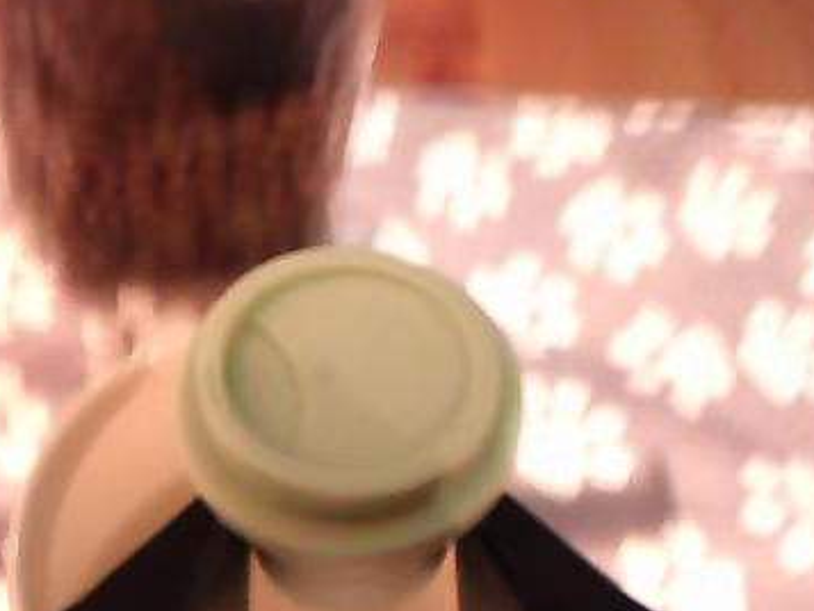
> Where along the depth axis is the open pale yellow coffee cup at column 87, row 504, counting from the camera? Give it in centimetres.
19
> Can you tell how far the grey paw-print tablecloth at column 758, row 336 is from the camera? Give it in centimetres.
30
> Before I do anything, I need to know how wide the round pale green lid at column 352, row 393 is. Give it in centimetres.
3
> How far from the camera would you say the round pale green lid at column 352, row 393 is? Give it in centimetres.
10
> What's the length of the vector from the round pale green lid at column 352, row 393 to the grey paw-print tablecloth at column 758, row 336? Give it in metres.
0.23
